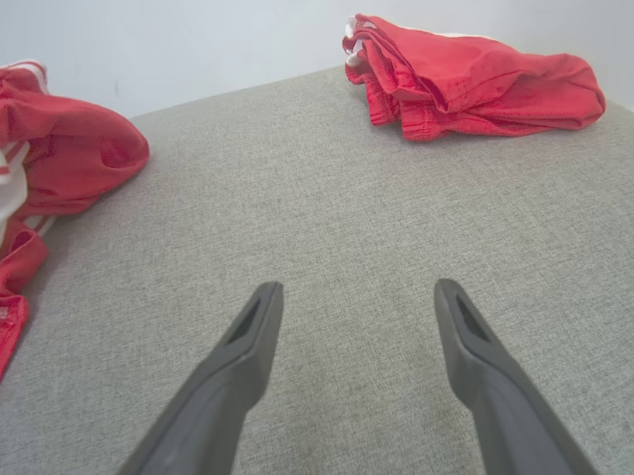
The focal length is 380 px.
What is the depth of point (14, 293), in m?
0.19
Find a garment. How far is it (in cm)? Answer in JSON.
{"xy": [63, 149], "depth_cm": 22.2}
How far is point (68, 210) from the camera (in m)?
0.23
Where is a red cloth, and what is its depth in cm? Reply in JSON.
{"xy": [449, 83], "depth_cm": 22.4}
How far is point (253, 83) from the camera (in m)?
0.56
